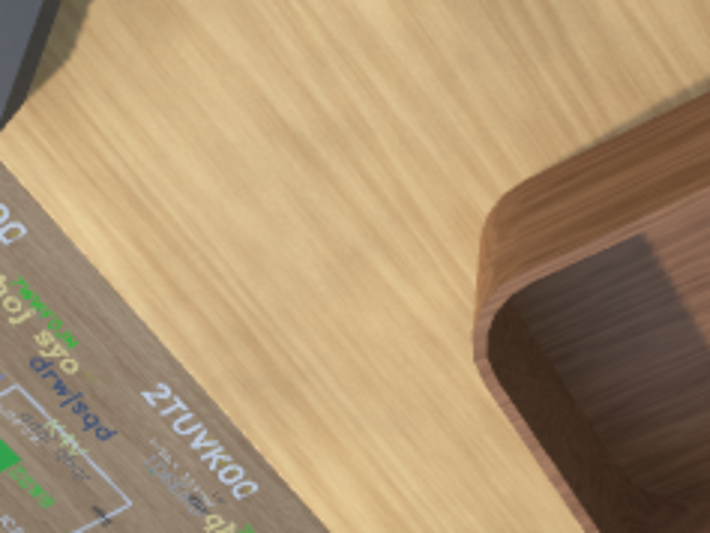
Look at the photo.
<question>how much further is the spot at (202, 504) than the spot at (492, 118) from the cam
a: 129.3 centimetres
b: 35.6 centimetres
c: 246.5 centimetres
d: 67.8 centimetres</question>
<answer>a: 129.3 centimetres</answer>
<question>Check which of the spot at (163, 417) and the spot at (88, 223) is farther from the camera.
a: the spot at (88, 223)
b: the spot at (163, 417)</question>
<answer>b: the spot at (163, 417)</answer>
<question>Camera-to-spot at (163, 262) range?
a: 70.2 centimetres
b: 32.0 centimetres</question>
<answer>b: 32.0 centimetres</answer>
<question>What's the camera's distance to the spot at (609, 411)?
a: 15.6 centimetres
b: 32.3 centimetres</question>
<answer>b: 32.3 centimetres</answer>
<question>What depth does the camera see the spot at (217, 112) at?
a: 134.0 centimetres
b: 63.1 centimetres
c: 14.0 centimetres
d: 29.7 centimetres</question>
<answer>d: 29.7 centimetres</answer>
